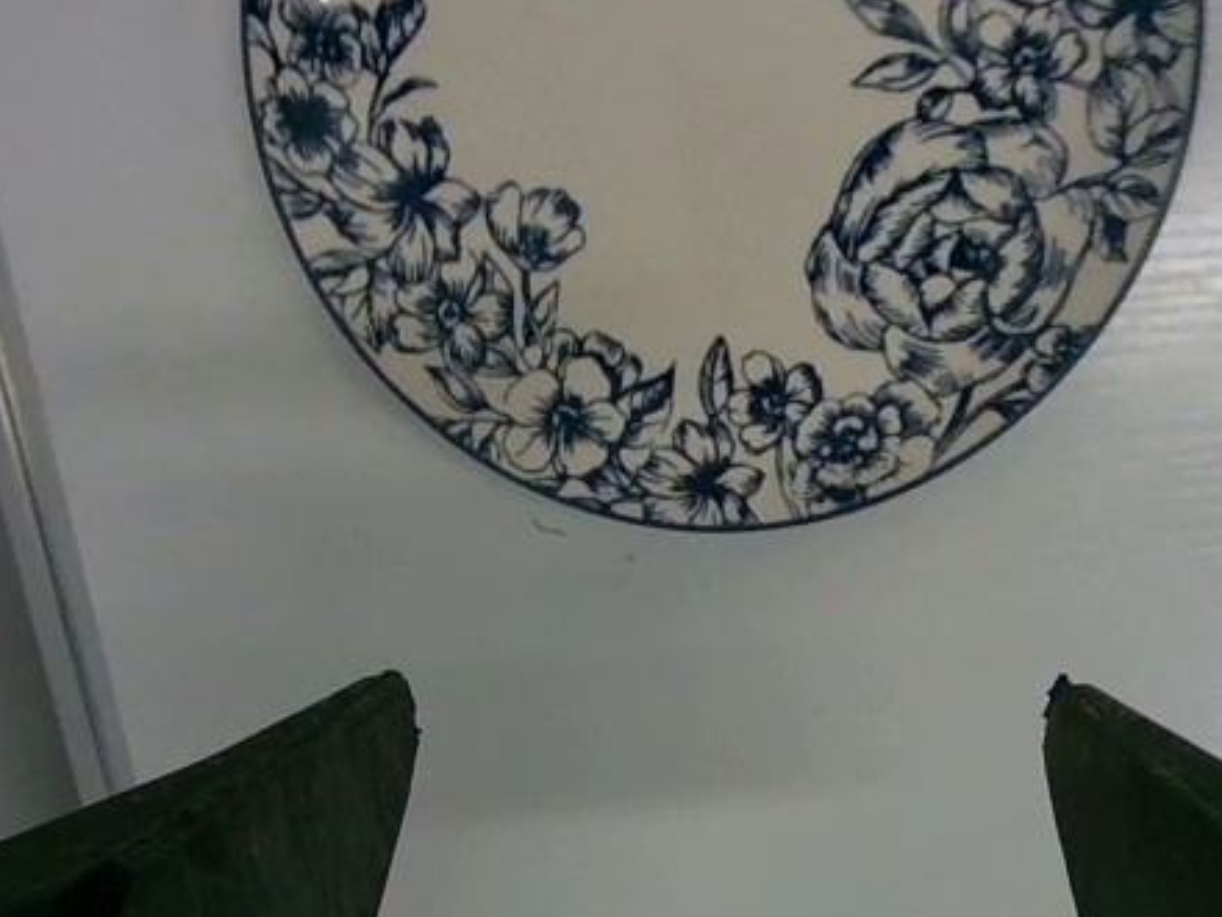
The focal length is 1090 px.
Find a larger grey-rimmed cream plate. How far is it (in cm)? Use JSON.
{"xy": [720, 209], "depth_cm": 26.8}
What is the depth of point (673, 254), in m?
0.27
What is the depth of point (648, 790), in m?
0.31
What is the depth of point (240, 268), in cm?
28.3
